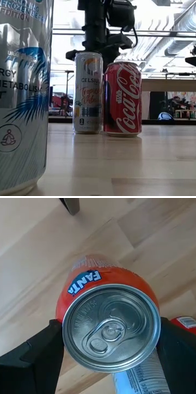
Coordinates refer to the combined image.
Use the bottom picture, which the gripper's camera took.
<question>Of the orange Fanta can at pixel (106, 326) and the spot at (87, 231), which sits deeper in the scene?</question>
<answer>The spot at (87, 231).</answer>
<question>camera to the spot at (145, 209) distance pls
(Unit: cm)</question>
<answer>20.1 centimetres.</answer>
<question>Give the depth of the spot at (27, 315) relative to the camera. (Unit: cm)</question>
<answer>23.0 centimetres.</answer>
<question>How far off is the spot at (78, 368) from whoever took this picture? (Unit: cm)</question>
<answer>26.3 centimetres.</answer>
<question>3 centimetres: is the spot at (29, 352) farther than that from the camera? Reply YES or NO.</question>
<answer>YES.</answer>
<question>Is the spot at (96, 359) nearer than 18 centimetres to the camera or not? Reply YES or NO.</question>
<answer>YES.</answer>
